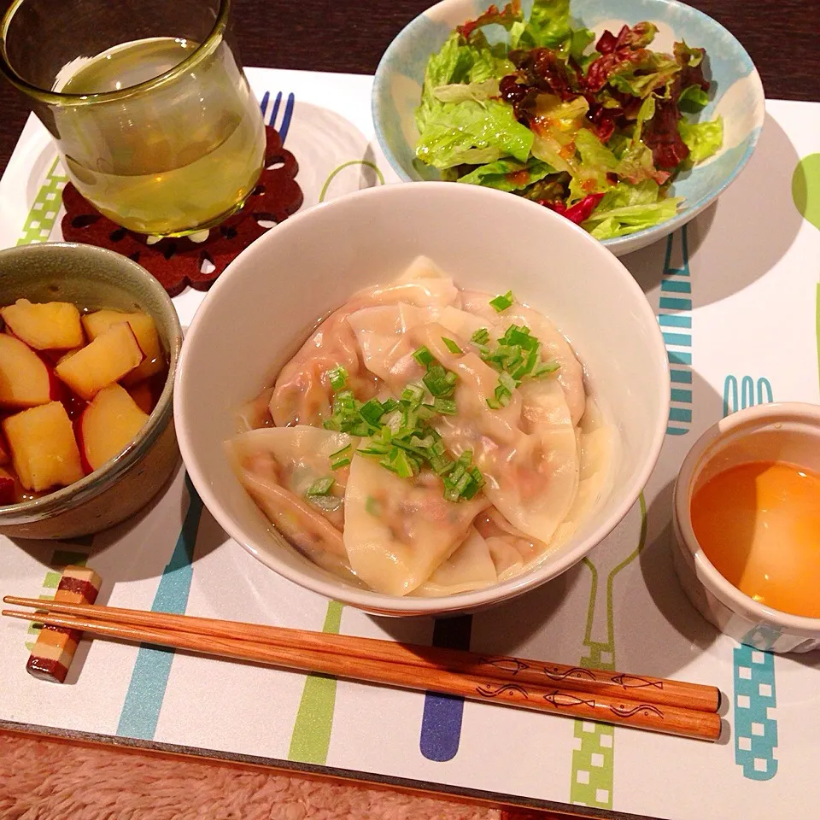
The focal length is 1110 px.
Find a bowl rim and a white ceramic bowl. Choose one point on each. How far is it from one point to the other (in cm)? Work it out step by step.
Bowl rim: at (372, 595), depth ≈ 28.8 cm
White ceramic bowl: at (379, 254), depth ≈ 36.6 cm
Difference across the image ≈ 10.0 cm
Depth difference = 36.6 − 28.8 = 7.8 cm
Straight-line distance = √(difference across the image² + depth difference²) = √(10.0² + 7.8²) = 12.7 cm
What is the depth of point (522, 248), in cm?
35.1
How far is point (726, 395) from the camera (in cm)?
39.2
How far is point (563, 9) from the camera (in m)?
0.471
